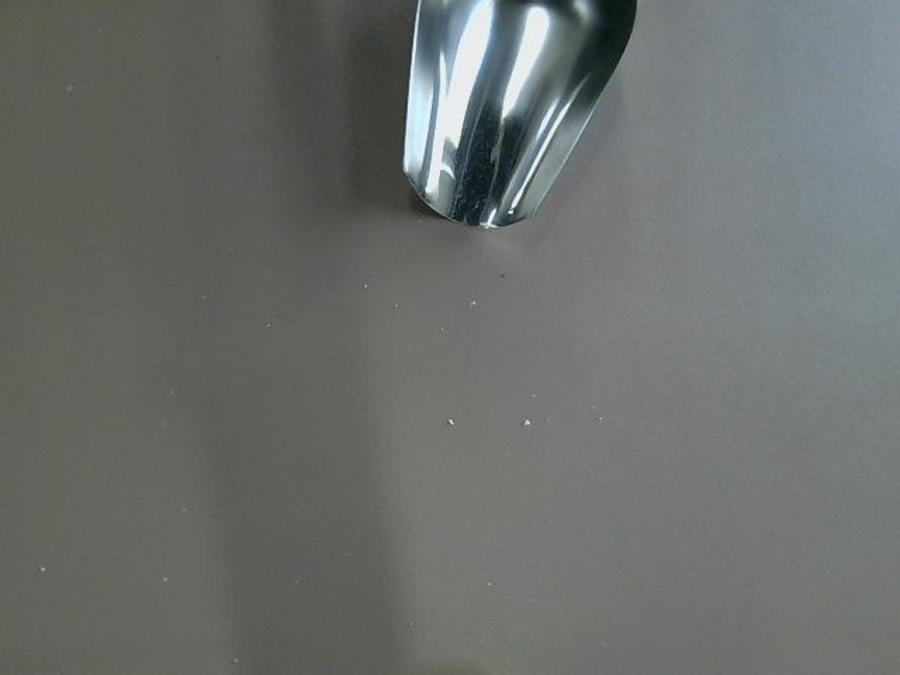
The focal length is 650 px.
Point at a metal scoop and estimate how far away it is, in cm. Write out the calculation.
Location: (508, 73)
Edges: (407, 103), (590, 115)
Apparent size = sqrt((590 - 407)**2 + (115 - 103)**2) = 183 px
Physical size ~ 8.6 cm
Distance = focal length * physical size / apparent size = 650 * 8.6 / 183 = 30.5 cm
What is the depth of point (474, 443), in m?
0.336
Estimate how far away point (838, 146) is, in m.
0.327
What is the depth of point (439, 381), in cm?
33.5
